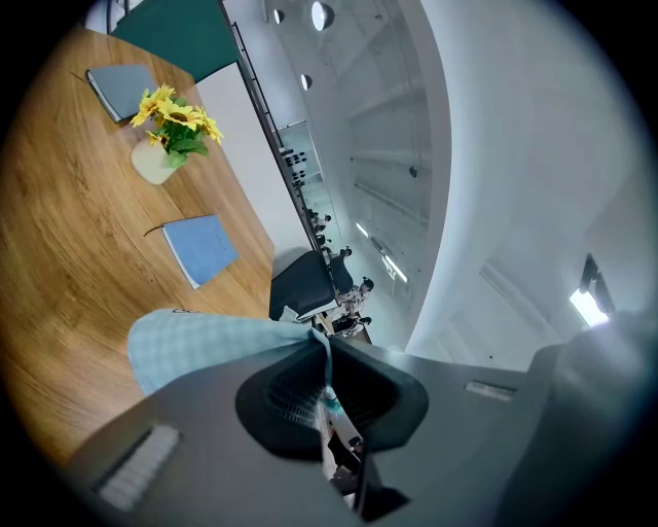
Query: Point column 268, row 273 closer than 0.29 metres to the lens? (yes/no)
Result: no
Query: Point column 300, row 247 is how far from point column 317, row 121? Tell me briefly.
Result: It's about 5.006 metres.
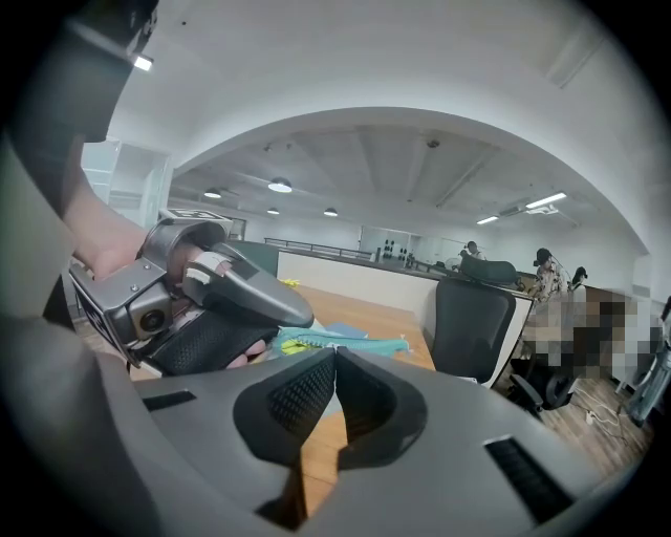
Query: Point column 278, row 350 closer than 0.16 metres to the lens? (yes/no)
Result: yes
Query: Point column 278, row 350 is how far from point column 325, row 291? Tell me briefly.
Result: It's about 0.905 metres.
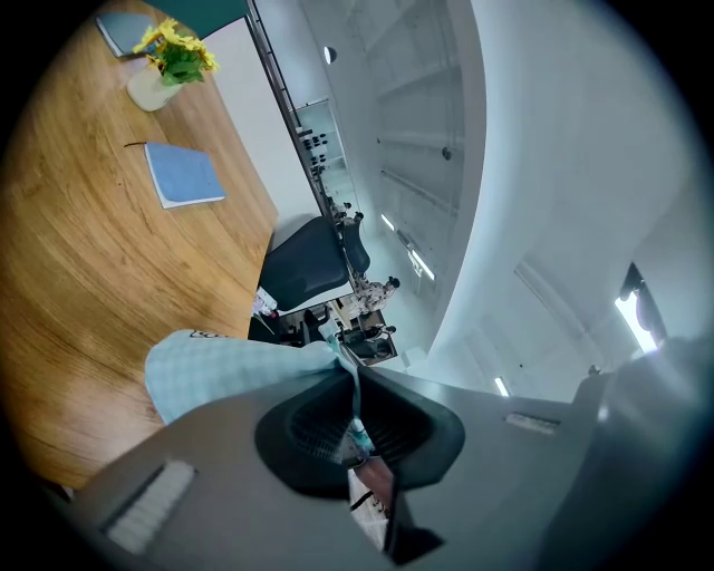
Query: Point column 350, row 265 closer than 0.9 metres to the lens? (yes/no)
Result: no
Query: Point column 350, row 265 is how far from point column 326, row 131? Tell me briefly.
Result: It's about 5.548 metres.
